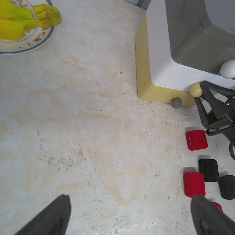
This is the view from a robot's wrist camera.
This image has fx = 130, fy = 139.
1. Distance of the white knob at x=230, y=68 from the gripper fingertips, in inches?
10.0
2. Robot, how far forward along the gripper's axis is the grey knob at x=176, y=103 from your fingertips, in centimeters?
27.2
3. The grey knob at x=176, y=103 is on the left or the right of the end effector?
right
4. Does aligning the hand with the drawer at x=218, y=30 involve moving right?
yes
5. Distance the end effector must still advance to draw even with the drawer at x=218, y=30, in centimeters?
14.5
